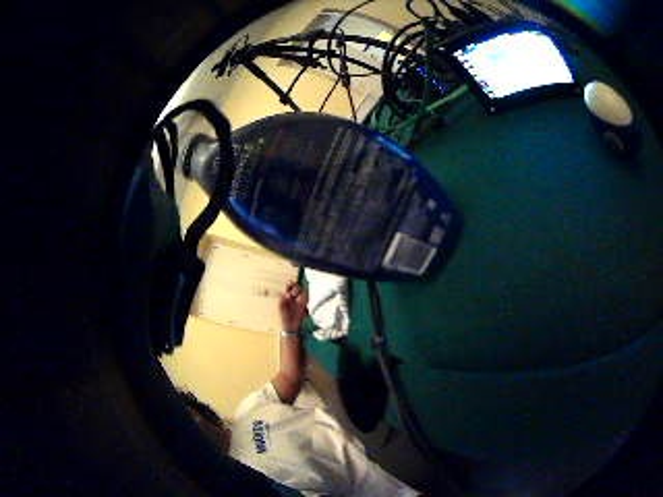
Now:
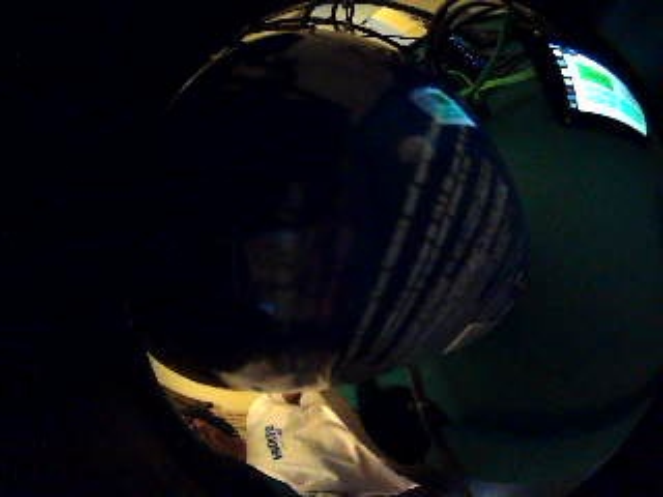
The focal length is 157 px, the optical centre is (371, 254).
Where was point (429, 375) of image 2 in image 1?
[402, 331]
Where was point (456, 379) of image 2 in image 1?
[423, 329]
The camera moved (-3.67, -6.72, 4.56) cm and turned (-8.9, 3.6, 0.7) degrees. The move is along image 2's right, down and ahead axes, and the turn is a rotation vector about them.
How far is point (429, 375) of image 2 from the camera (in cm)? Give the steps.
Same point in image 1: (402, 331)
Lens distortion: too large to triangulate
Estimated depth ≈ 13.0 cm
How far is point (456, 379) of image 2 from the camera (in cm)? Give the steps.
Same point in image 1: (423, 329)
Lens distortion: too large to triangulate
Estimated depth ≈ 10.7 cm
